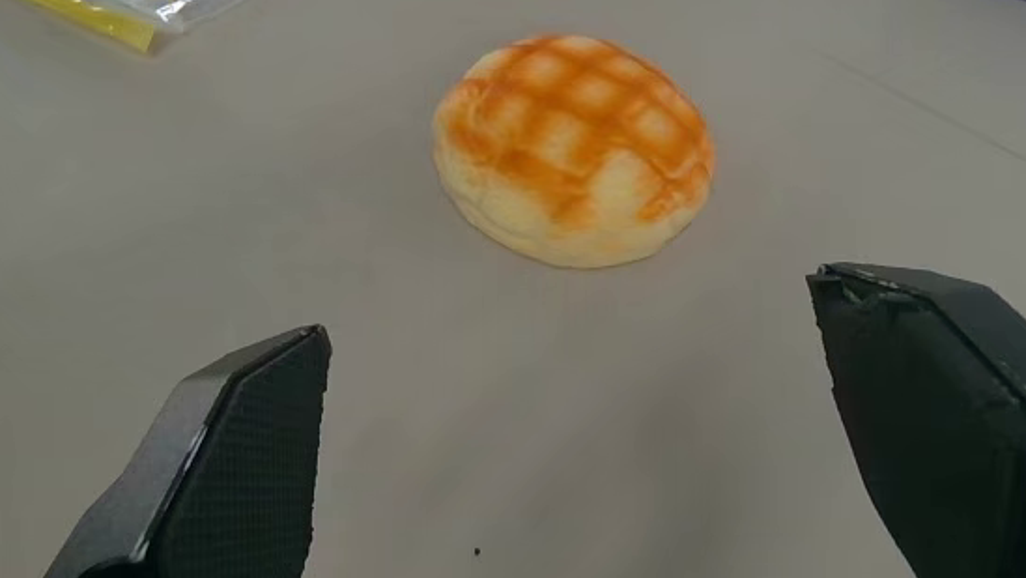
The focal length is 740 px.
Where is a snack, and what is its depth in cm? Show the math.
Location: (572, 150)
Edges: (480, 61), (663, 243)
Apparent span = sqrt((663 - 480)^2 + (243 - 61)^2) = 258 px
Physical span ≈ 8.5 cm
Depth = focal length * physical span / apparent span = 740 * 8.5 / 258 = 24.4 cm
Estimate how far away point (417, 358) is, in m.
0.205
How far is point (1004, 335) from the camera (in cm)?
6.8
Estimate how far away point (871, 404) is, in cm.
8.4
